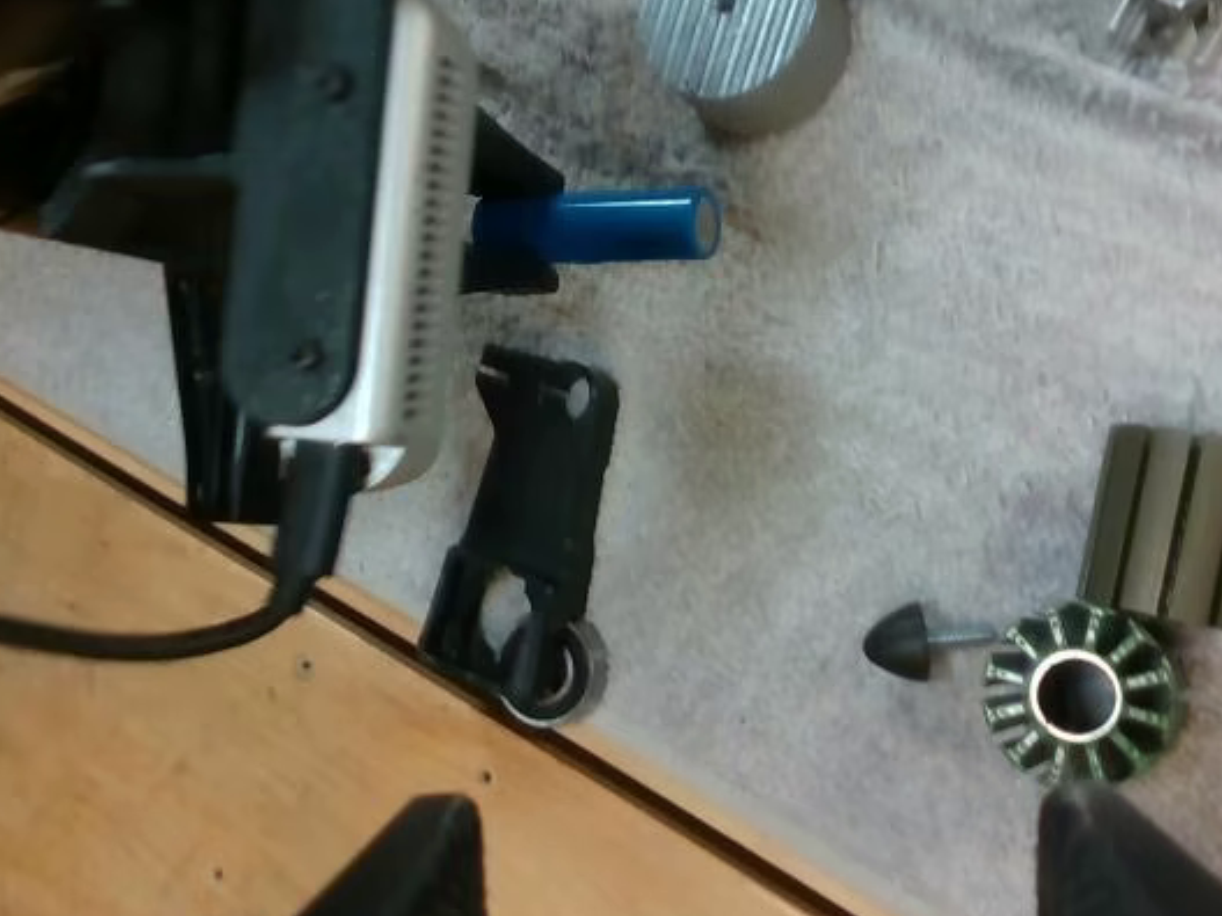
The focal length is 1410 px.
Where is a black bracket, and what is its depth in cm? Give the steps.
Pixel: (532, 522)
Endpoints: (503, 706), (577, 361)
Apparent size = √((577 - 503)² + (706 - 361)²) = 353 px
Physical size ≈ 9.7 cm
Depth = focal length · physical size / apparent size = 1410 · 9.7 / 353 = 38.7 cm
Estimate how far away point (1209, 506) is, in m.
0.304
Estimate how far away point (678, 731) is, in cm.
37.6
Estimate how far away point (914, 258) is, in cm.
36.2
